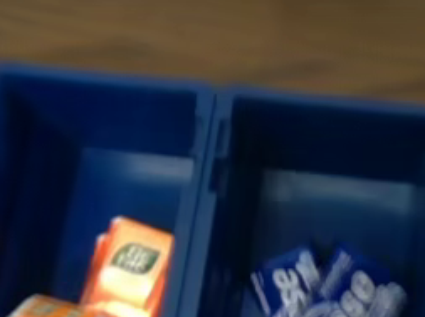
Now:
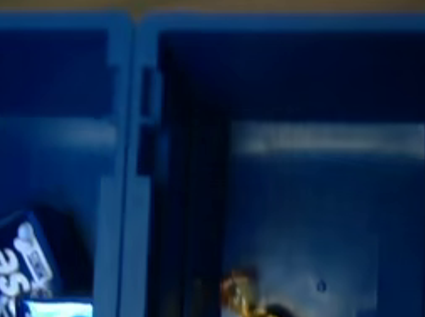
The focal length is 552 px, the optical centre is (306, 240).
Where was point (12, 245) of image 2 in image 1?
[297, 270]
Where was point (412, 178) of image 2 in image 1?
out of view
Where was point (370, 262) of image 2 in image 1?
out of view
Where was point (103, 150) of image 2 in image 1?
[352, 203]
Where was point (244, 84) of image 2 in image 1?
out of view
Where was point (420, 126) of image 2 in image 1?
out of view
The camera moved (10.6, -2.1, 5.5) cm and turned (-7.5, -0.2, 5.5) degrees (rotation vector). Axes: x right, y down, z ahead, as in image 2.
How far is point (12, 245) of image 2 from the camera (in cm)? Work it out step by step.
Match in image 1: (297, 270)
Lens distortion: small
Without the rotation = (297, 270) rotated by (7.5, 0.2, -5.5) degrees = (298, 198)
Shift in x = 298 − 12 = 286 px
Pixels from centre = 298 − 306 = -8 px
Depth = (focal length × move right − pixels from centre × move ahead) ÷ shift = (552 × 10.6 − (-8) × 5.5) ÷ 286 = (5851.2 − (-44)) ÷ 286 = 5895.2 ÷ 286 = 20.6 cm
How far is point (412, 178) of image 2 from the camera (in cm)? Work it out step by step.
Match in image 1: out of view, so can't triangulate
Depth by eye ≈ 22.5 cm
